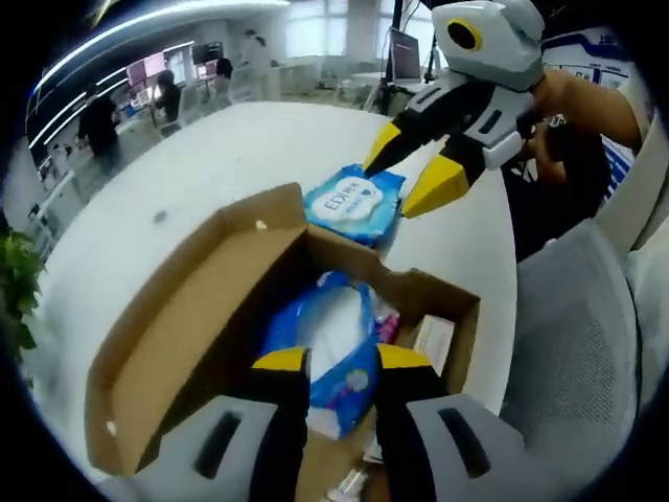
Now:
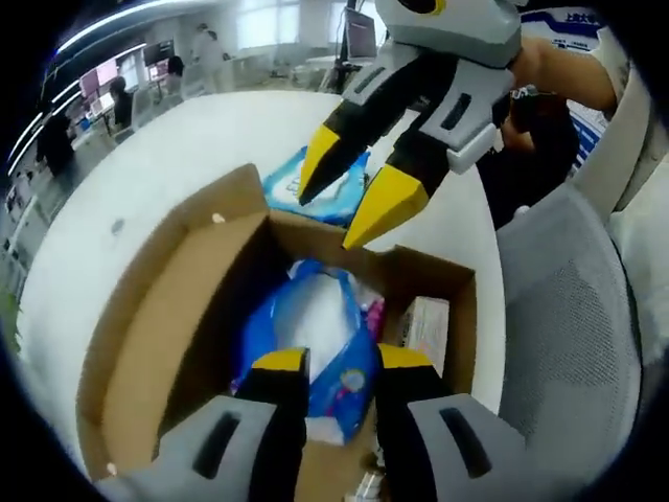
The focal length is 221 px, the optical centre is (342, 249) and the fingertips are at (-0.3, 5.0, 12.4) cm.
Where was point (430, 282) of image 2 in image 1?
[440, 304]
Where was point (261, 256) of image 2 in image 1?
[296, 264]
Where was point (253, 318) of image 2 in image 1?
[278, 318]
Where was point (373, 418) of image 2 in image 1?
[373, 417]
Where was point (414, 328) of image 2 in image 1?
[418, 344]
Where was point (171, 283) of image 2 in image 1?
[210, 277]
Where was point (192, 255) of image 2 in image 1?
[232, 255]
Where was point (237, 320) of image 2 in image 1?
[265, 317]
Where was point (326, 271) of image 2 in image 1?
[351, 284]
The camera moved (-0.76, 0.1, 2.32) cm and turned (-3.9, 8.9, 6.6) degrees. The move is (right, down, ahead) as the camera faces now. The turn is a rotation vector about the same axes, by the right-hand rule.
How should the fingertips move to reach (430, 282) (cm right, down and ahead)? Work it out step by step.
In image 1: (440, 304)
Lens distortion: too large to triangulate
Depth by eye ≈ 14.9 cm
Right of the camera ≈ 6.3 cm
Down from the camera ≈ 2.4 cm
Offset = (right, down, depth) - fingertips = (6.3, 2.4, 14.9) - (-0.3, 5.0, 12.4) = (6.6, -2.6, 2.5) cm
Is that point where the fingertips would close? no
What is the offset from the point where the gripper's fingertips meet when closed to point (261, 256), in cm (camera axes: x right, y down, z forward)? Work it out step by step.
In image 1: (296, 264)
Lens distortion: small
Without the rotation = (296, 264) rotated by (3.9, -8.9, -6.6) degrees = (260, 257)
Disparity in x = 260 - 261 = -1 px, too small to triangulate
Depth by eye ≈ 15.0 cm
Right of the camera ≈ -5.7 cm
Down from the camera ≈ 0.5 cm
Offset = (right, down, depth) - fingertips = (-5.7, 0.5, 15.0) - (-0.3, 5.0, 12.4) = (-5.4, -4.5, 2.6) cm
Is that point where the fingertips would close? no
